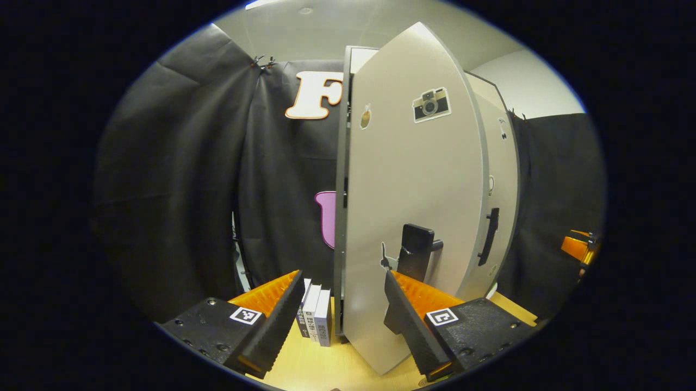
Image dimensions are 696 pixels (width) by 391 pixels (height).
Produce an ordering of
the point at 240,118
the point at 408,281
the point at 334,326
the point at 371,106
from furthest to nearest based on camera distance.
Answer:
the point at 240,118
the point at 334,326
the point at 371,106
the point at 408,281

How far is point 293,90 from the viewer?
1.976 ft

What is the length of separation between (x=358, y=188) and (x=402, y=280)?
0.637 ft

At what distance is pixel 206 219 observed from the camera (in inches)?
15.60

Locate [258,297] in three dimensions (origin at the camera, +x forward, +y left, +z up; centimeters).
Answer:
(8.4, 5.7, -7.3)

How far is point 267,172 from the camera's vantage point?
2.057 ft

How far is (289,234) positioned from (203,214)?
0.364m

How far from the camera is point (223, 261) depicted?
0.457m

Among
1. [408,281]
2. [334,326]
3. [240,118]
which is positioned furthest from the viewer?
[240,118]

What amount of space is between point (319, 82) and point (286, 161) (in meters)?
0.434

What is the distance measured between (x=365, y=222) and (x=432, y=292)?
0.577ft

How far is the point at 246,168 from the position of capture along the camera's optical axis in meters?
0.576

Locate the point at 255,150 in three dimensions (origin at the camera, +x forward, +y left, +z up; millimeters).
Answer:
(594, 359, 217)

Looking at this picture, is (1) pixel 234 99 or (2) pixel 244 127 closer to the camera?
(1) pixel 234 99

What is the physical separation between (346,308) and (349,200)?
285 millimetres

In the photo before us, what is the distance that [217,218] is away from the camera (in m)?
0.448

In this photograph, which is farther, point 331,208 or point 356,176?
point 331,208

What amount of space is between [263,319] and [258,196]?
63.6 cm

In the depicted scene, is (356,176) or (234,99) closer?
(356,176)

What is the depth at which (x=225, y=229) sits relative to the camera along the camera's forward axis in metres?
0.483

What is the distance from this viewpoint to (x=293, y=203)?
666 mm

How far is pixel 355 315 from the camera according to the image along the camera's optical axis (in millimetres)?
290

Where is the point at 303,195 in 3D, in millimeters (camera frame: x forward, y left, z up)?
(668, 173, 13)
